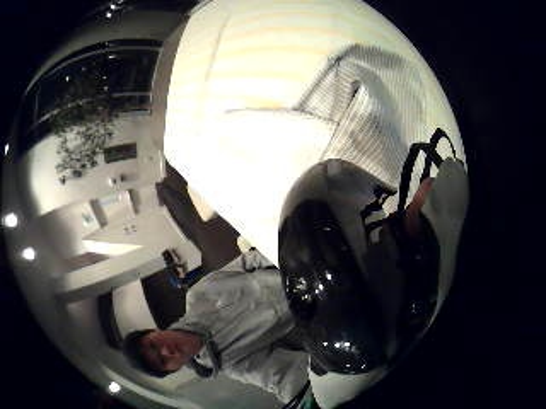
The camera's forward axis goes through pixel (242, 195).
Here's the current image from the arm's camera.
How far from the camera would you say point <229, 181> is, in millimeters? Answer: The depth is 356 millimeters.
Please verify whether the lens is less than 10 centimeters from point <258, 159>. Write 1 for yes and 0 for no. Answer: 0
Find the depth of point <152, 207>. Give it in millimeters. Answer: 2885 millimeters.
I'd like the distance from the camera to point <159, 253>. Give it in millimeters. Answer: Estimated at 2259 millimeters.
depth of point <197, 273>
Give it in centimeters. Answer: Somewhere near 234.5 centimeters.
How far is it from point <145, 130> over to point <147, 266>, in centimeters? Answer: Straight line: 282.4 centimeters.
